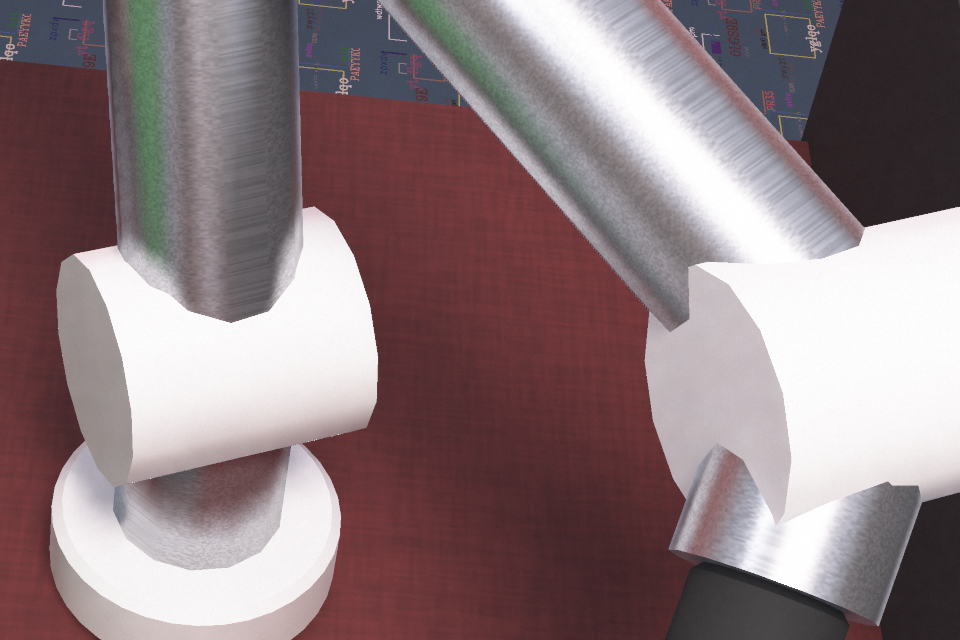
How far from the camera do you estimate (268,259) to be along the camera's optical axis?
95.3 centimetres

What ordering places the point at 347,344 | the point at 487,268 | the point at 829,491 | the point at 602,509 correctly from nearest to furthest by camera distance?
the point at 829,491 < the point at 347,344 < the point at 602,509 < the point at 487,268

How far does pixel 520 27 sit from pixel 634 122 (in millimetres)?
46

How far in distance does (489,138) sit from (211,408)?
1.232 ft

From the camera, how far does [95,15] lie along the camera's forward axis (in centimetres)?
272.3

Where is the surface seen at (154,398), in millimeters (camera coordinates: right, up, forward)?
(-116, -28, 946)

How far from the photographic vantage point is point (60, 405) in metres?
1.137

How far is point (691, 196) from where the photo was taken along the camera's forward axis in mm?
800

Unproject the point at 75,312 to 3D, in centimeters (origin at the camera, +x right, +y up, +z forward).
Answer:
(-15.0, 0.3, 98.8)

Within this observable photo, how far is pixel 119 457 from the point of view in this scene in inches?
38.24

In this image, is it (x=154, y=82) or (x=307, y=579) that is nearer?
(x=154, y=82)

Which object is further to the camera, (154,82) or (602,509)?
(602,509)

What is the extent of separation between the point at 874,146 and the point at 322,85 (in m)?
1.544

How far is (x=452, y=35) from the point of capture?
2.699ft

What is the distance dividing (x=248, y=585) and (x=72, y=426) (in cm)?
13.6

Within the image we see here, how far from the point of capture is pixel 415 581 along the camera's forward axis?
1097mm

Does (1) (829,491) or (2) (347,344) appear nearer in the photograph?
(1) (829,491)

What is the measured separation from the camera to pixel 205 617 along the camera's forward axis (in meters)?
1.027

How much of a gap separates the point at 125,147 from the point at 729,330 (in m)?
0.257

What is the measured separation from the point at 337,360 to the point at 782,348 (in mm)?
247

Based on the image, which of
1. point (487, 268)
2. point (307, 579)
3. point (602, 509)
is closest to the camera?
point (307, 579)

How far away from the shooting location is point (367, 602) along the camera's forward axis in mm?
1086

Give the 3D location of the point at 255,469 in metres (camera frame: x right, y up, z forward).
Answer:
(-0.085, -0.057, 1.009)
